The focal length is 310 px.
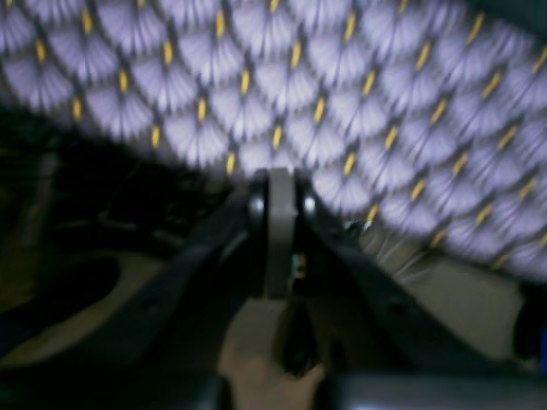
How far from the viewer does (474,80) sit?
154 mm

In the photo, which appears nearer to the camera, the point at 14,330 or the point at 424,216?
the point at 424,216

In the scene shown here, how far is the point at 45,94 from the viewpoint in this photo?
14.9cm

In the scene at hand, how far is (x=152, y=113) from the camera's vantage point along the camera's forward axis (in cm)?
15.2

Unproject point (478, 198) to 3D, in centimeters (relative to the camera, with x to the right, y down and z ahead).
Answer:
(10.8, -0.3, 16.2)

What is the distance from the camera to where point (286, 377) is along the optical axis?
0.972m

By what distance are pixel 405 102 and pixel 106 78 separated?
14.7 cm

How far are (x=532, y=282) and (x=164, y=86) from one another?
0.749 feet

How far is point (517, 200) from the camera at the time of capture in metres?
0.163

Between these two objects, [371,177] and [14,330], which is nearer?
[371,177]

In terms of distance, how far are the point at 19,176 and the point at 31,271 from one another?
0.311 metres

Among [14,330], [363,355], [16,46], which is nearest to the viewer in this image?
[363,355]

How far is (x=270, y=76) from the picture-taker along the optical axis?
0.152 m

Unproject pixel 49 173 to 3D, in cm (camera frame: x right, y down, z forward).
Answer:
(-61.6, -8.7, 84.6)

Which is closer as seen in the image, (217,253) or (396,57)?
(217,253)

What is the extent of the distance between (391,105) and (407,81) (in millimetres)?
14

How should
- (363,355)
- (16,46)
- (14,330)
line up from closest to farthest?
(363,355)
(16,46)
(14,330)

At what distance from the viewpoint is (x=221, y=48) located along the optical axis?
0.492 feet

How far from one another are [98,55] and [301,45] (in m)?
0.098

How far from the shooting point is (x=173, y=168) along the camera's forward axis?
0.516 feet

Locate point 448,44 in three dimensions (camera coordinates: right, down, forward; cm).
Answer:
(8.6, -7.9, 15.2)

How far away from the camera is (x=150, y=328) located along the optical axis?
56mm

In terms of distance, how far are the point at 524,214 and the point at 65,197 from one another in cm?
100.0
